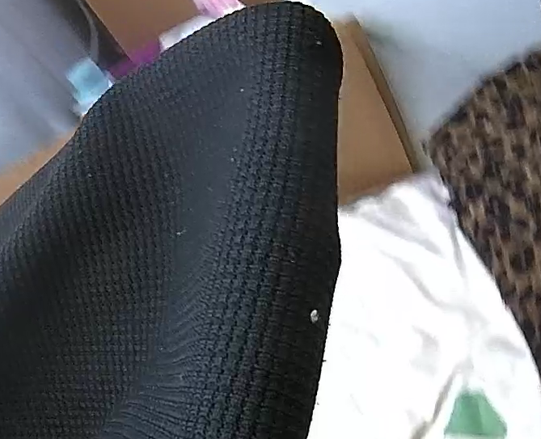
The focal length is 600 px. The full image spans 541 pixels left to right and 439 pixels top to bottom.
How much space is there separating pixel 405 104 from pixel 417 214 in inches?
4.61

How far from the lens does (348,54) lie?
54.4 cm

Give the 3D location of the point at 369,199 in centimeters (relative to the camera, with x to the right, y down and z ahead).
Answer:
(10.7, -2.4, 64.4)

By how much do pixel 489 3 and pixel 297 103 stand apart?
550mm

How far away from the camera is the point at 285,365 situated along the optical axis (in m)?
0.085

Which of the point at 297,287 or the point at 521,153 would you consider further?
the point at 521,153

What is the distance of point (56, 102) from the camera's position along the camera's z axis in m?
0.704

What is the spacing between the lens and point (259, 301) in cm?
8.8

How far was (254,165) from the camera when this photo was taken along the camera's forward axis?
100 millimetres

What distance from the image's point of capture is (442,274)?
0.546 meters

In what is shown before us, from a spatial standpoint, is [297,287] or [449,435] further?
[449,435]

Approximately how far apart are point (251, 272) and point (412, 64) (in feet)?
1.816

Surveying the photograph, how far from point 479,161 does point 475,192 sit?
3.7 centimetres

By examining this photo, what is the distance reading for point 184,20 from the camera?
848 millimetres

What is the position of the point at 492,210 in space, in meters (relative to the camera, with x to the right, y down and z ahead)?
(0.184, -0.014, 0.478)

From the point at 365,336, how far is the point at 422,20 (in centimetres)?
31.5

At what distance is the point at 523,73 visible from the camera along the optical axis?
0.554m

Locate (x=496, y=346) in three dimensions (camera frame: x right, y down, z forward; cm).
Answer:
(19.2, 9.6, 47.3)

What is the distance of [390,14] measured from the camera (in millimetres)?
562

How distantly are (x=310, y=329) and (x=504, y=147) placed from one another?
1.568 feet
